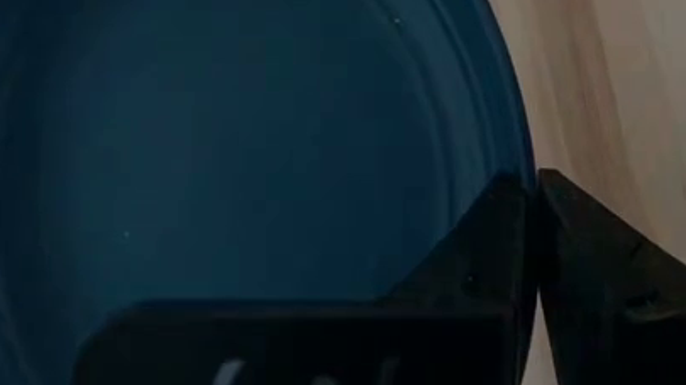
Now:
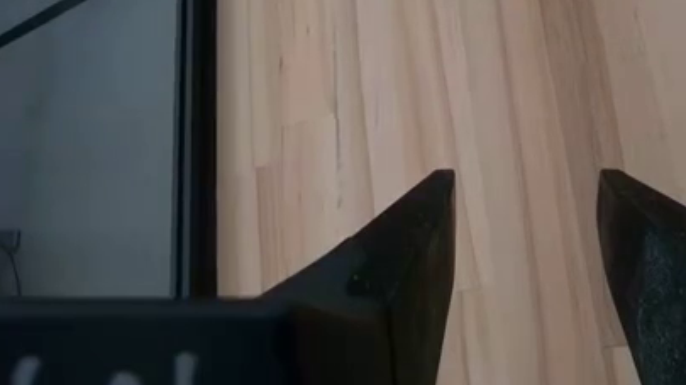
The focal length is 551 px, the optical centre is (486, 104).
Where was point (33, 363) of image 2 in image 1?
on the gripper
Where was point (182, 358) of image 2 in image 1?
on the gripper
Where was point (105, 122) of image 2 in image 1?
hidden
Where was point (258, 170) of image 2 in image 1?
hidden
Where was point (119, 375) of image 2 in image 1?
on the gripper
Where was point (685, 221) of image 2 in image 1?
on the gripper
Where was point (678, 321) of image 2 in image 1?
on the gripper
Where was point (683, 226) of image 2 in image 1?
on the gripper
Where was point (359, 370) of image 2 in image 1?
on the gripper
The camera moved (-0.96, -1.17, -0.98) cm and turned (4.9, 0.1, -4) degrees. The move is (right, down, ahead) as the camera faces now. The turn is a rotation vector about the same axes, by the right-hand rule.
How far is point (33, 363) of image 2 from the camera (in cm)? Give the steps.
Match in image 1: it moves with the camera, so can't triangulate
Depth ≈ 3.5 cm
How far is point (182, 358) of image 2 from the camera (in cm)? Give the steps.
Match in image 1: it moves with the camera, so can't triangulate
Depth ≈ 3.5 cm
